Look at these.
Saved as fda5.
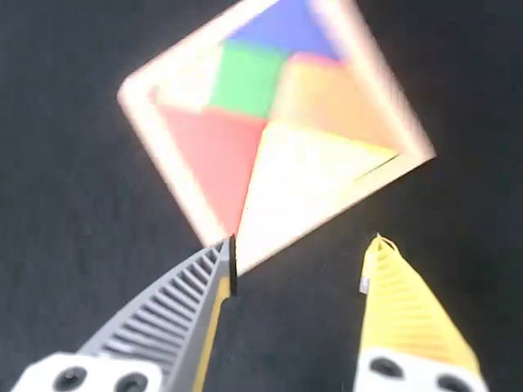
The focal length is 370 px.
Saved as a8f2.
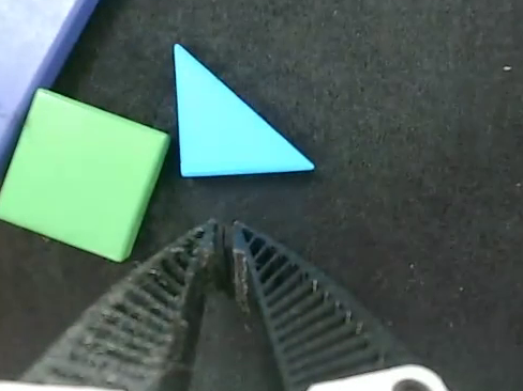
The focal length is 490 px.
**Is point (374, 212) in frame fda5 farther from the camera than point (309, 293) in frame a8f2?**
Yes

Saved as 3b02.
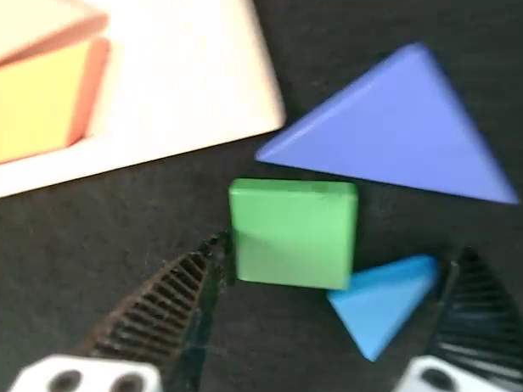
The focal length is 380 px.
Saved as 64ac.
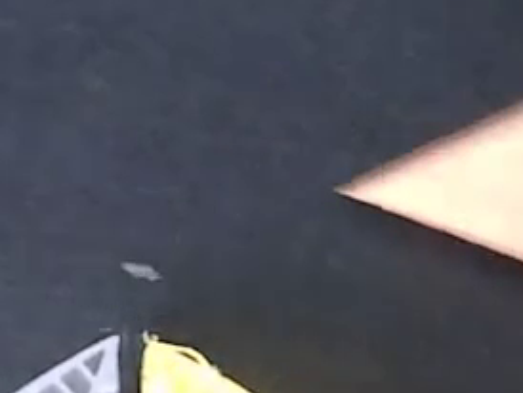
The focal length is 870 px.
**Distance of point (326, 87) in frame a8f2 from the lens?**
Approximately 13.5cm

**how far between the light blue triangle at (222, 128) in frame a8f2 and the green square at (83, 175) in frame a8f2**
Approximately 4.0cm

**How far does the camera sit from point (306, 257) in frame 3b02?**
Approximately 12.7cm

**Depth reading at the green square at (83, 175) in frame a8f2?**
Approximately 13.1cm

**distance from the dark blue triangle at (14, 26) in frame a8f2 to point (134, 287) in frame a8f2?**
Approximately 7.9cm

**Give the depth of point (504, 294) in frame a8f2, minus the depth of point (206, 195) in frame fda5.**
-6.8cm

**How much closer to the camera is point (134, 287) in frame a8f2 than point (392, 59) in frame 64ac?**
2.9cm

